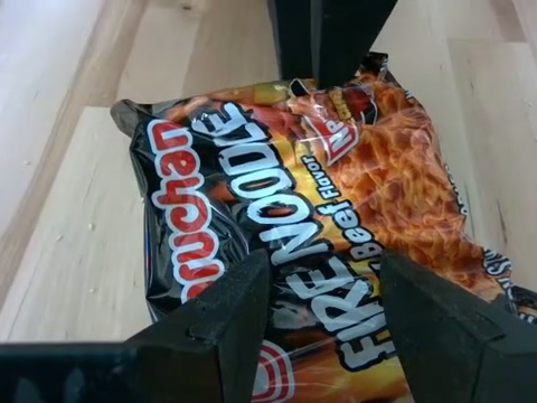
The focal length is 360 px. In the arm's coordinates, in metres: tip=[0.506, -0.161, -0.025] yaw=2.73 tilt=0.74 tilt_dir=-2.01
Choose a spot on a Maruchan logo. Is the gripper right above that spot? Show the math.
Maruchan logo: at (272, 384)
Going straight down, the gripper lands at: (325, 267)
Error right in the image ≈ -0.015 m
Error up in the image ≈ -0.031 m
Image right, in the arm's axes = (cos(yaw), sin(yaw)) = (cos(2.73), sin(2.73)) = (-0.916, 0.400)
Image up, in the arm's axes = (-sin(yaw), cos(yaw)) = (-0.400, -0.916)
Move = error right × image right + error up × image up = -0.015 × (-0.916, 0.400) + (-0.031) × (-0.400, -0.916) = (0.026, 0.022) m
New position = tip + move = (0.506, -0.161) + (0.026, 0.022) = (0.532, -0.139) m
Length of the move = √(0.026² + 0.022²) = 0.034 m
Lined up (within 0.02 m)? 0.034 ≥ 0.02, so no
